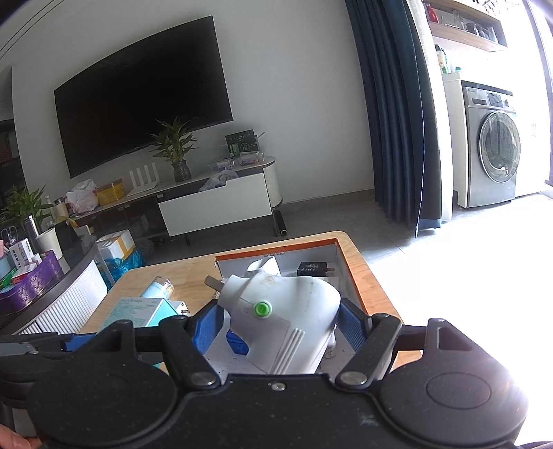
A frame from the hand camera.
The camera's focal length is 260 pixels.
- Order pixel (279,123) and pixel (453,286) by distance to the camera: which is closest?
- Pixel (453,286)
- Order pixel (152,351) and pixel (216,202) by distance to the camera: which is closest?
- Pixel (152,351)
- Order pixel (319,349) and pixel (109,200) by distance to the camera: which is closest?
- Pixel (319,349)
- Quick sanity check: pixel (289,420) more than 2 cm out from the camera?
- Yes
